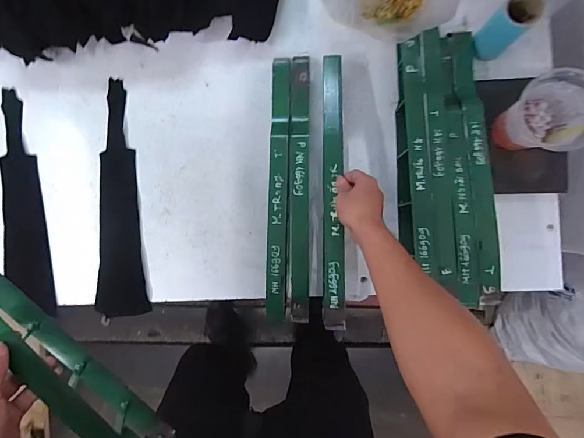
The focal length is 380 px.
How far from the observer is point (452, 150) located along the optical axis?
65.0 centimetres

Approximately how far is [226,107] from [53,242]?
0.457 m

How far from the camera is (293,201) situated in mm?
663

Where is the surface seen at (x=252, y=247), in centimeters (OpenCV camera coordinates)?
(-7.9, 5.7, 74.3)

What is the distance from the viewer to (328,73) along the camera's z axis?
67.9cm

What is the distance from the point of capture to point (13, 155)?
29.62 inches

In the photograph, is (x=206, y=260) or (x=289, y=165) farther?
(x=206, y=260)

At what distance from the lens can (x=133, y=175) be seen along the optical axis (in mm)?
752

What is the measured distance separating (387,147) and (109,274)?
605mm

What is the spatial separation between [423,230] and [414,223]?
1.7 cm

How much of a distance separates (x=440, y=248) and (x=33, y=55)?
850 mm

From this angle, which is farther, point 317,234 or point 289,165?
point 317,234

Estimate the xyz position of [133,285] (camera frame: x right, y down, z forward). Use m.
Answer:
(-0.322, 0.134, 0.748)

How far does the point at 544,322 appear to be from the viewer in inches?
48.92

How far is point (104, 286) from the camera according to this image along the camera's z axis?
75.6 centimetres

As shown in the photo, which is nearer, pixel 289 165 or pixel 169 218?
pixel 289 165

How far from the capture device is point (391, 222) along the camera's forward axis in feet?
2.398

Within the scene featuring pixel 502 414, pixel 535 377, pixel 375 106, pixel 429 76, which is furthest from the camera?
pixel 535 377

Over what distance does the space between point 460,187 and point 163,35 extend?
580 mm

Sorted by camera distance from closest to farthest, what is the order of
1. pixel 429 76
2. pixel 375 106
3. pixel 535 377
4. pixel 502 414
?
pixel 502 414
pixel 429 76
pixel 375 106
pixel 535 377

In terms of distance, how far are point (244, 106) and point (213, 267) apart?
321 millimetres

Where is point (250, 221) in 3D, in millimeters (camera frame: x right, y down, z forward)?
(-84, 4, 746)

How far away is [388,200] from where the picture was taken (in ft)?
2.402
